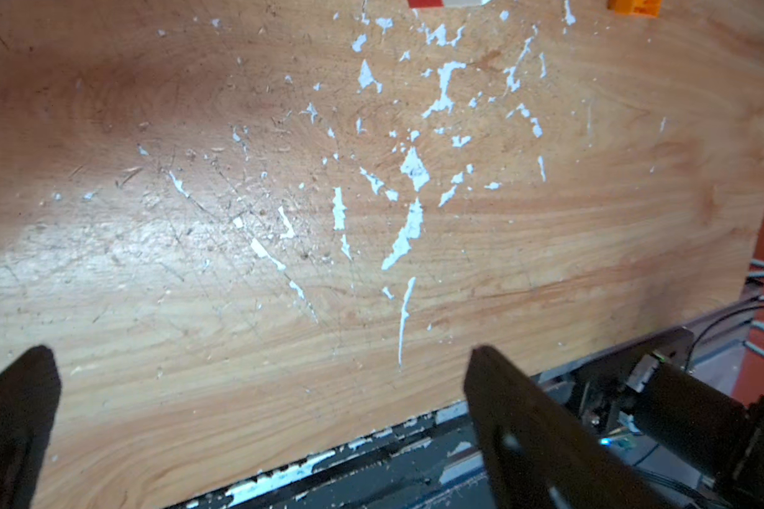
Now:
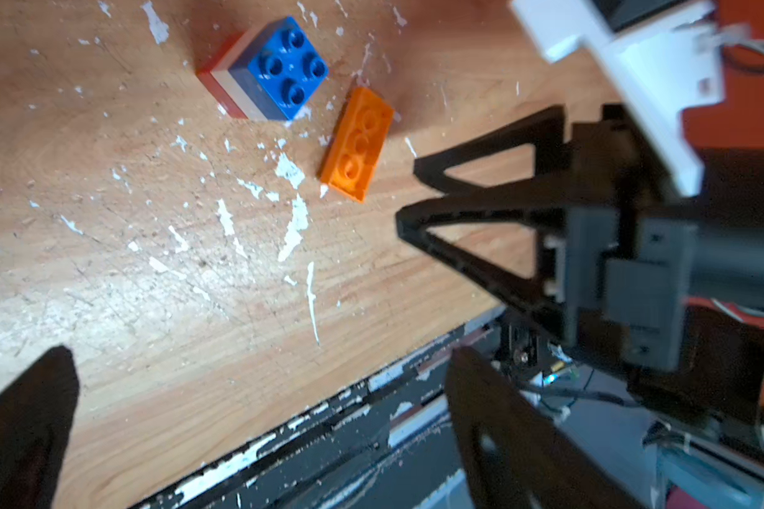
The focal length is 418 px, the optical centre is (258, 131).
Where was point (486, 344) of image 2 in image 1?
[556, 395]
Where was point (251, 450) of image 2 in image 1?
[307, 464]
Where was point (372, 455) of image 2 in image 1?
[421, 490]
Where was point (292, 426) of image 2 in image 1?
[352, 446]
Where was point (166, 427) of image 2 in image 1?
[231, 427]
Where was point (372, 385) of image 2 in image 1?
[438, 418]
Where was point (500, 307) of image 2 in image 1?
[580, 361]
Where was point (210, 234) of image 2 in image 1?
[319, 224]
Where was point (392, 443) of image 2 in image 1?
[443, 481]
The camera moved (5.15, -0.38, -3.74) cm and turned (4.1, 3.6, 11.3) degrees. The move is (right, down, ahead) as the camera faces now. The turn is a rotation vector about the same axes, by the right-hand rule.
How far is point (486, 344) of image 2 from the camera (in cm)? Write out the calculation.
In image 1: (556, 395)
Lens distortion: small, but non-square pixels can throw off triangulation
Estimated depth ≈ 37.7 cm
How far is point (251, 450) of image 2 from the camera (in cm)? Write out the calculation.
In image 1: (307, 464)
Lens distortion: small, but non-square pixels can throw off triangulation
Estimated depth ≈ 25.3 cm
